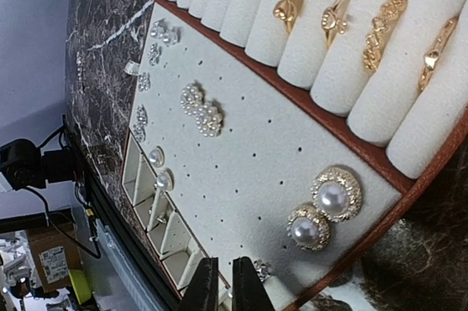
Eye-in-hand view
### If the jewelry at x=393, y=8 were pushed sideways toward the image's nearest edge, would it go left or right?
right

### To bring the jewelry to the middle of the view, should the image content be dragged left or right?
left

